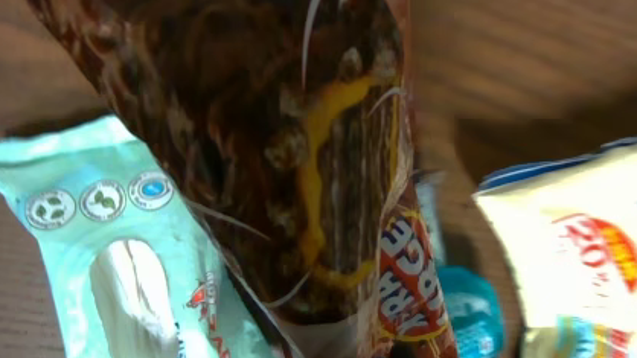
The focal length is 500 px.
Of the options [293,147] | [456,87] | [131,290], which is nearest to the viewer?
[293,147]

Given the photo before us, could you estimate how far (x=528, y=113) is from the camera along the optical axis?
22.7 centimetres

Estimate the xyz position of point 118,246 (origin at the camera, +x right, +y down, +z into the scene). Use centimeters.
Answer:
(-6.3, 2.1, 16.1)

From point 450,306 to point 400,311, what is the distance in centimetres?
9.5

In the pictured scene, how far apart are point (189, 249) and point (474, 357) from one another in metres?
0.12

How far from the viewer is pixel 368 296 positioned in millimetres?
68

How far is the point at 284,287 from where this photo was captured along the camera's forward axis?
0.204 feet

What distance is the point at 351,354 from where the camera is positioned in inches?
2.63

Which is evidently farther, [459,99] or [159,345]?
[459,99]

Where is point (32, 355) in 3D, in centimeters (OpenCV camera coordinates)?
(-10.5, 6.6, 18.9)

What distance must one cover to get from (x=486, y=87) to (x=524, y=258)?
0.264 feet

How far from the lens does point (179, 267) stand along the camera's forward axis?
16.4 centimetres

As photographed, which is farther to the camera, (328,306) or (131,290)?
(131,290)

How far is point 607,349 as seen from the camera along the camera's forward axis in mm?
190

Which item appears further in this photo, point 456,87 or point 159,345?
point 456,87

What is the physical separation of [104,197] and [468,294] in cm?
13.6

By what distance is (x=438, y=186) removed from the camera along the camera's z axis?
8.63 inches

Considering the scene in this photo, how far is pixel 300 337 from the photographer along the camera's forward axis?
2.55 inches

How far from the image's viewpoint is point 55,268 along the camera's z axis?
16.0 cm

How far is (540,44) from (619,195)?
0.08 metres

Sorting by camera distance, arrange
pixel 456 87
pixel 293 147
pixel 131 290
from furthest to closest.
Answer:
1. pixel 456 87
2. pixel 131 290
3. pixel 293 147

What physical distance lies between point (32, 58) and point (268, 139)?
0.17 m

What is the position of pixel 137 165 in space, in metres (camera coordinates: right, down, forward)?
(-0.060, -0.004, 0.171)
